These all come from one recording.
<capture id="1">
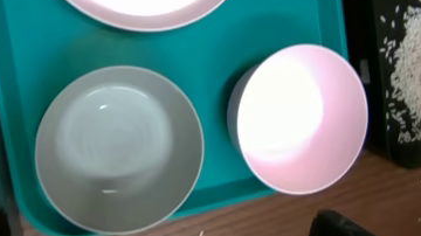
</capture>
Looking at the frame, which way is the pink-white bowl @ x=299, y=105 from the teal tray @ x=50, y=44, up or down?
Down.
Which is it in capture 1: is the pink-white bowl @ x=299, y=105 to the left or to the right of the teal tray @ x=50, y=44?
Right.
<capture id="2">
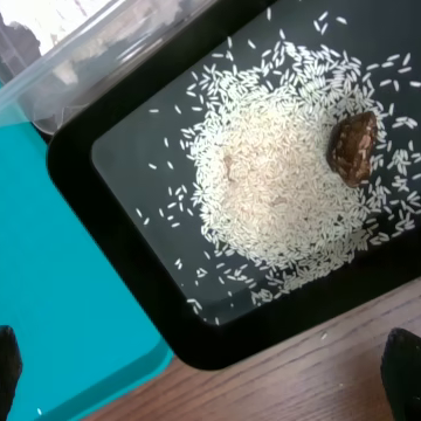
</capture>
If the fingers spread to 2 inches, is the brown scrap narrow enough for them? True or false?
True.
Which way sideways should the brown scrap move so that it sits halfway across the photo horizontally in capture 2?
Left.
